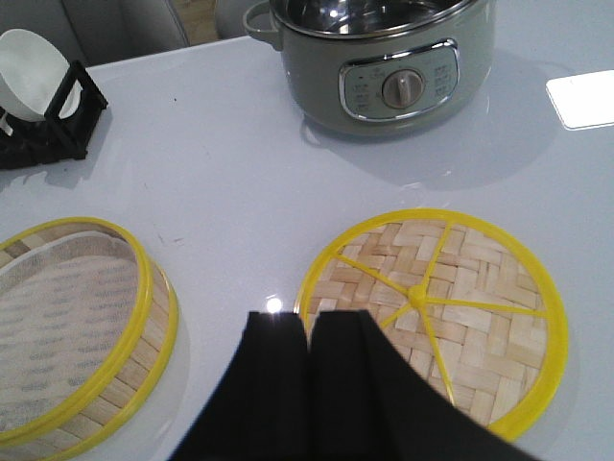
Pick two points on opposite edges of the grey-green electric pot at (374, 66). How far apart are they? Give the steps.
Actual size ≈ 22.8 cm
Edges: (284, 67), (489, 67)
Size in the image = 489 - 284 = 205 px
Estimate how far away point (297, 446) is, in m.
0.071
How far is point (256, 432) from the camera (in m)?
0.073
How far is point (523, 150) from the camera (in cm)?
50.8
